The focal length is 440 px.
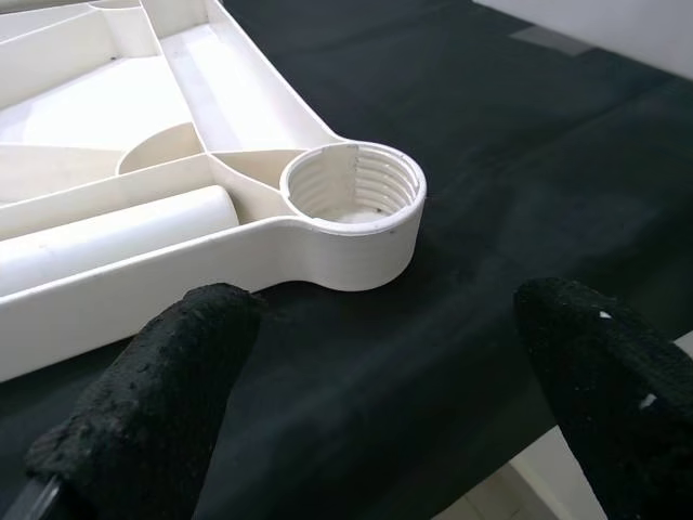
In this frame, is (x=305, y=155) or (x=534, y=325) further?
(x=305, y=155)

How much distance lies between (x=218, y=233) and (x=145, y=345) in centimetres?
10.3

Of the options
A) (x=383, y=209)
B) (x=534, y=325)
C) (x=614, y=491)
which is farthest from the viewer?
(x=383, y=209)

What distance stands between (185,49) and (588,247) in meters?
0.377

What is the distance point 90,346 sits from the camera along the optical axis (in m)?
0.179

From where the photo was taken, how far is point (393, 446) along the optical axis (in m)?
0.177

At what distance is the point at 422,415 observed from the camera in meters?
0.182

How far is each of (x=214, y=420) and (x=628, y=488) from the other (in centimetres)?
6.8

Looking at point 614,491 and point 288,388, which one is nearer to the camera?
point 614,491

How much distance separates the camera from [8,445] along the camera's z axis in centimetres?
16.0

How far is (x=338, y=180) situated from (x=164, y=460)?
17.3cm

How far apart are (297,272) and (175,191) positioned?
0.070m

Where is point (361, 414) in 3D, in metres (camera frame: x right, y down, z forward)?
(0.004, 0.064, 0.179)

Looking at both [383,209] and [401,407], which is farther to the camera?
[383,209]

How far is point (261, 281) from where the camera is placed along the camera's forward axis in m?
0.202

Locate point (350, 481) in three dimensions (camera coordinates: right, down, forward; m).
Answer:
(-0.001, 0.087, 0.169)

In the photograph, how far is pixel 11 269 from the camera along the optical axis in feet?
0.545

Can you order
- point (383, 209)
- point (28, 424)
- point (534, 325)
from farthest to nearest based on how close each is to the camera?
point (383, 209), point (28, 424), point (534, 325)

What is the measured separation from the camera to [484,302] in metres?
0.210

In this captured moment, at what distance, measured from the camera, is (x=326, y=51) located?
420mm

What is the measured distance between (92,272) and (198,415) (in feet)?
0.351

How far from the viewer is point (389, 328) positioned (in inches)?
7.90

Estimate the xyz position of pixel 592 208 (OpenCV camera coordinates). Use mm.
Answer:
(141, -29, 255)
